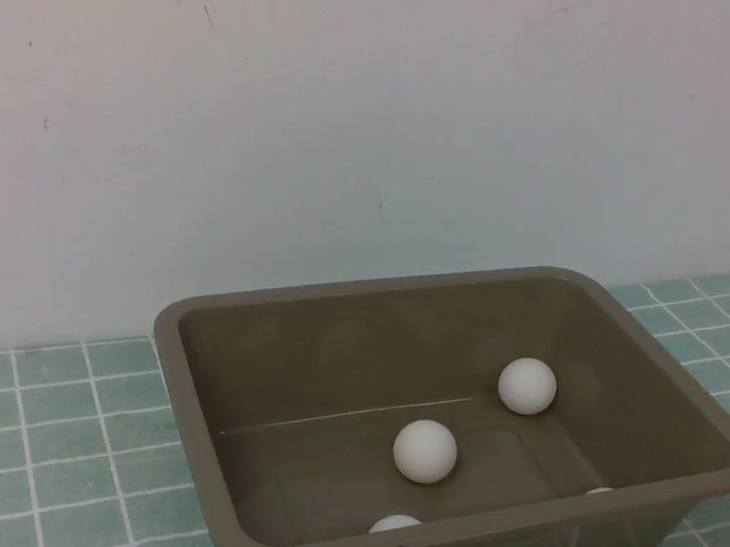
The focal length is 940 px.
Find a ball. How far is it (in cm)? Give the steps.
Location: (426, 443)
Endpoints: (393, 452), (456, 452)
Apparent size = 456 − 393 = 63 px
Real size ≈ 3.8 cm
Depth = focal length × real size ÷ apparent size = 940 × 3.8 ÷ 63 = 56.7 cm
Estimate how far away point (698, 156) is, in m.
0.765
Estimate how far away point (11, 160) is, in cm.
58.7
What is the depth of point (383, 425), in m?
0.637
